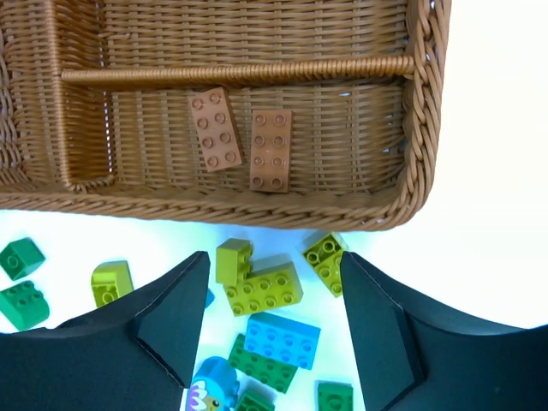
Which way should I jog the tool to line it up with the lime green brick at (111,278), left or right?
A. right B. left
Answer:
B.
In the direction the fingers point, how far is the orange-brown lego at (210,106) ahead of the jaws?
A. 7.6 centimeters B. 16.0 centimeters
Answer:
B.
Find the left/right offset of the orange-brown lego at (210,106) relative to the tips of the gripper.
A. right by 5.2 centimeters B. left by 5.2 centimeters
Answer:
B.
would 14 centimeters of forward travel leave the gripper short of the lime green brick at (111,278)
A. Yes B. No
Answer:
B.
